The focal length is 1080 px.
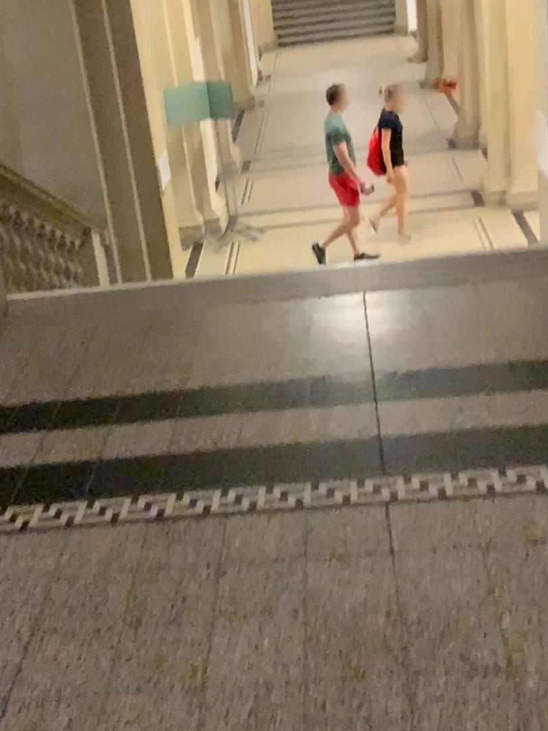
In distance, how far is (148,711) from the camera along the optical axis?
2.16 meters

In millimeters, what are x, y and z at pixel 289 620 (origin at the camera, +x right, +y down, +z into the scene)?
(34, 542, 2366)

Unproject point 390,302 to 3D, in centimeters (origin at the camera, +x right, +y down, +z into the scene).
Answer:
(42, -23, 388)

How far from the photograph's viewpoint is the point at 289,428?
10.5ft

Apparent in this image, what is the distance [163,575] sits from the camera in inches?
101

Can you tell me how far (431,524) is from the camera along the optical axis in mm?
2611

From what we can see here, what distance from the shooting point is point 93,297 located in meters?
4.28

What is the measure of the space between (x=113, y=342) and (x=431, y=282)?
1.19 m

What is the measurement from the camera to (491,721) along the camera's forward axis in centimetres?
205

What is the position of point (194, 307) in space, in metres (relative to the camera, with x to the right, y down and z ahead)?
(-0.30, -0.22, 4.05)

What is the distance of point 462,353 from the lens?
11.4 ft

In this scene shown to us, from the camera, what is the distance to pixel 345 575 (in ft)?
8.15

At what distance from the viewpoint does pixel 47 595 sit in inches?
100
